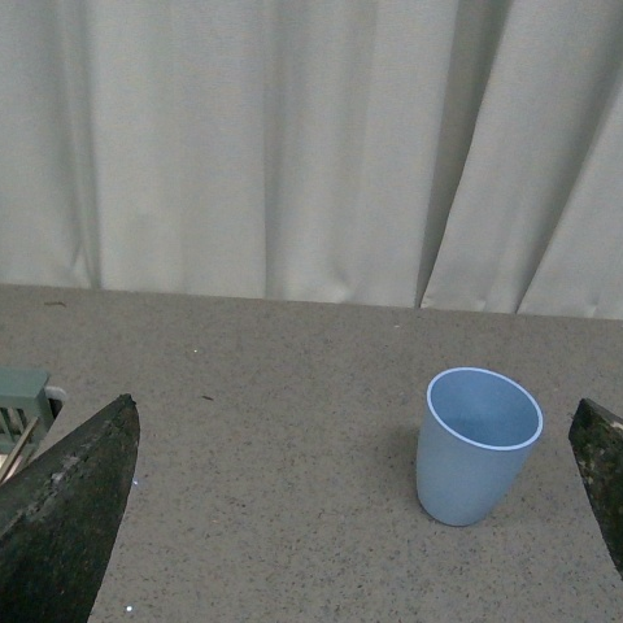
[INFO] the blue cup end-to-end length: 4.6 in
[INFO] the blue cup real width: 2.8 in
